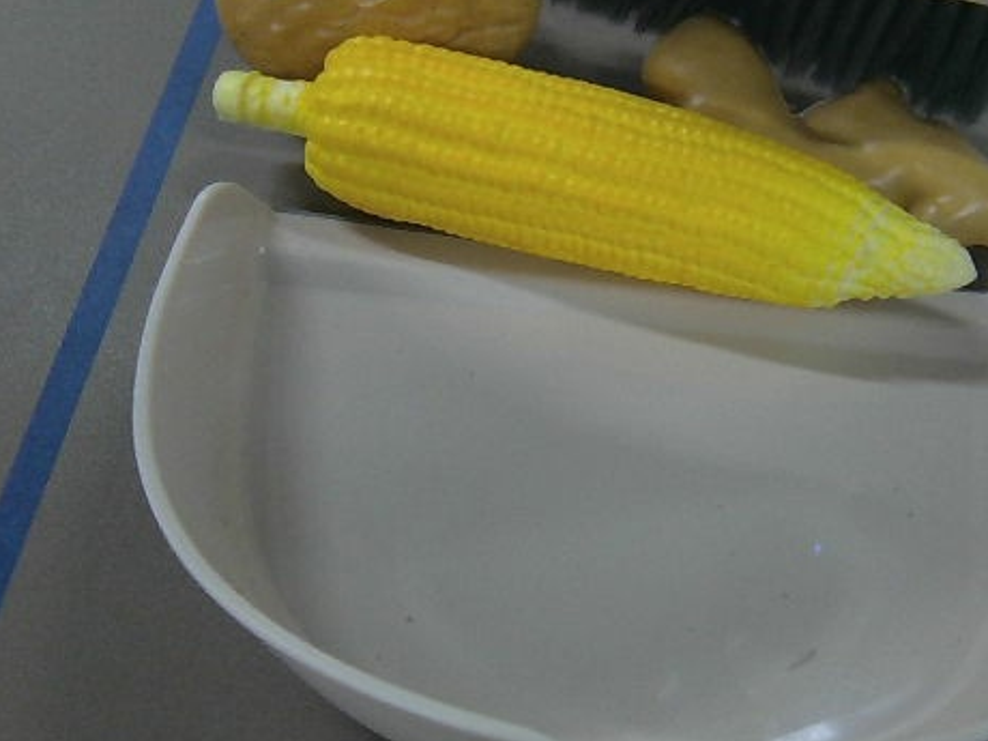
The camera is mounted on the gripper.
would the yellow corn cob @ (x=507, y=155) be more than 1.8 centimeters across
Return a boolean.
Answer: true
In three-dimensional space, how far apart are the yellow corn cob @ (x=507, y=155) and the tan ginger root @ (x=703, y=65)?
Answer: Roughly 6.0 centimeters in a straight line.
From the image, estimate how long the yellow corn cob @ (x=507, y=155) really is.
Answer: That's around 20.7 centimeters.
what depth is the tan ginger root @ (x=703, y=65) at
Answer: Its depth is about 26.6 centimeters.
